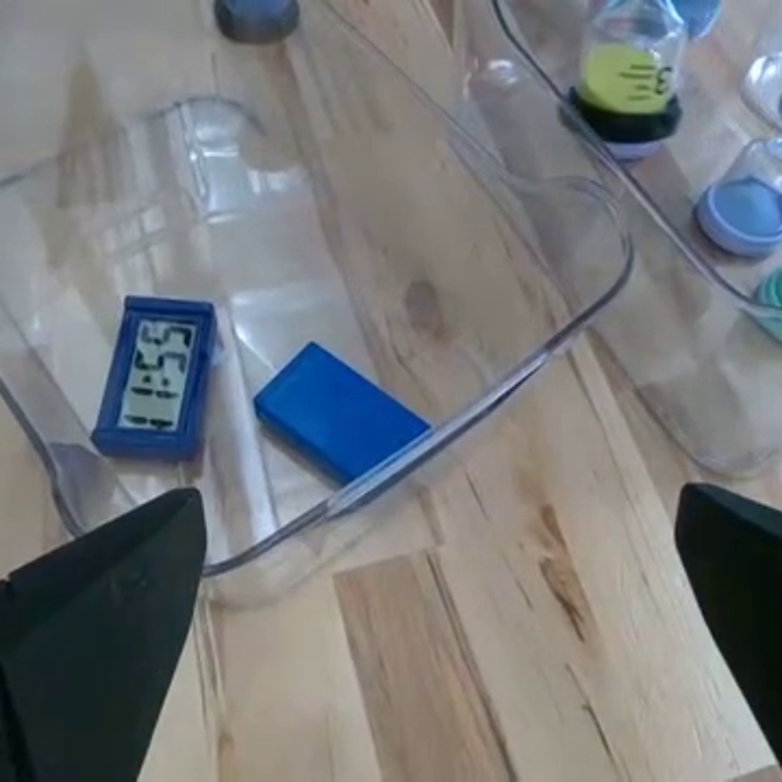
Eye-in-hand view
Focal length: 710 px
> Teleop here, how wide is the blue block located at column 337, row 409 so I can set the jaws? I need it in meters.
0.036
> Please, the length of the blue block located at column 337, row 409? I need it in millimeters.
52
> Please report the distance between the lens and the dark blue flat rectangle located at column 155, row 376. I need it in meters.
0.262
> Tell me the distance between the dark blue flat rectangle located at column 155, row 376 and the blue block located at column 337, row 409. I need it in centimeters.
6.9
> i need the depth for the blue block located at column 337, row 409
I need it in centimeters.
25.9
